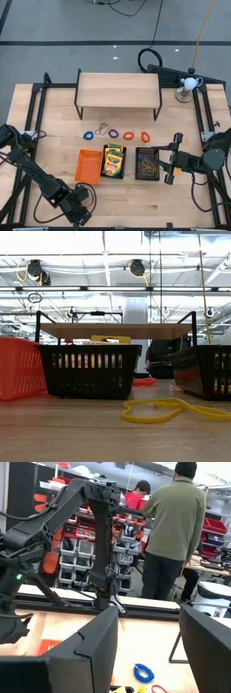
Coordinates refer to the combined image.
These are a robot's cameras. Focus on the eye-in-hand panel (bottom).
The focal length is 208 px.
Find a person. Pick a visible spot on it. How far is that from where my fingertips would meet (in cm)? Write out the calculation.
Where the fingertips would meet: at (148, 613), depth ~ 10.9 cm
Person: at (174, 533), depth ~ 162.4 cm
Ahead = object depth - fingertip depth = 162.4 - 10.9 = 151.5 cm
Right of the fingertips ~ 35.1 cm
Down from the fingertips ~ -37.2 cm
Total distance = sqrt(ahead**2 + right**2 + down**2) = sqrt(151.5**2 + 35.1**2 + (-37.2)**2) = 159.9 cm
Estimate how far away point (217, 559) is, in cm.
320.3
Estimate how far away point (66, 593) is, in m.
0.772
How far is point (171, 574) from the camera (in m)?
1.727
